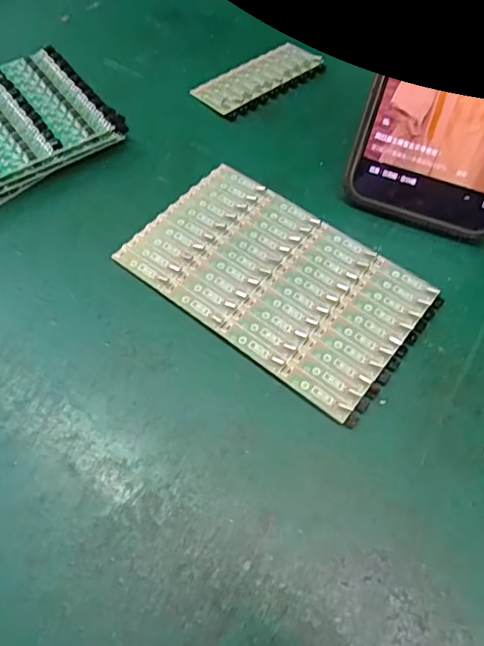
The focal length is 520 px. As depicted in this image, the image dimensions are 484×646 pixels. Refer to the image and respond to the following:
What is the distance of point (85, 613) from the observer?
0.169 metres

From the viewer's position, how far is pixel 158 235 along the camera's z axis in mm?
244

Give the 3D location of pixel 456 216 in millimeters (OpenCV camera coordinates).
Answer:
(102, -50, 246)

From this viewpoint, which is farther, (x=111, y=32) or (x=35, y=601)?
(x=111, y=32)

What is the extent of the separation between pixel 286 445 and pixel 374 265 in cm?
9.5

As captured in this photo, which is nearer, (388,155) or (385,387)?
(385,387)

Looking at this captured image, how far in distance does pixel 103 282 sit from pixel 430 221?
159 millimetres

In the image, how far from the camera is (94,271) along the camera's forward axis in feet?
0.777

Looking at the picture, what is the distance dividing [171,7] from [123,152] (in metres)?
0.148

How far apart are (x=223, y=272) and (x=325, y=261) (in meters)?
0.047

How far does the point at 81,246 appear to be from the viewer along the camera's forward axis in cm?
24.5

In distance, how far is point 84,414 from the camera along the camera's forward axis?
0.203 meters

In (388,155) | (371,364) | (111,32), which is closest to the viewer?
(371,364)

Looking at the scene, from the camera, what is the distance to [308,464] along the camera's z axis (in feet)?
0.641

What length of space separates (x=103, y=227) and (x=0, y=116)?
0.086 m

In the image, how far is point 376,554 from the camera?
7.07 inches

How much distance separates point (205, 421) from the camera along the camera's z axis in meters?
0.203

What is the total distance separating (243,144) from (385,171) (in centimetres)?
8.3

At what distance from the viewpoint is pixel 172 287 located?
22.9 cm

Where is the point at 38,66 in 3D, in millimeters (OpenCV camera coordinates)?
(-113, -143, 288)

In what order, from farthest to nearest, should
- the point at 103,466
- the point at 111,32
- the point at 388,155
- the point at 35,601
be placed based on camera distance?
the point at 111,32 > the point at 388,155 > the point at 103,466 > the point at 35,601

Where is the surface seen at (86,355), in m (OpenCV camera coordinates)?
(-0.065, 0.014, 0.216)

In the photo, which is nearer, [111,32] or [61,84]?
[61,84]
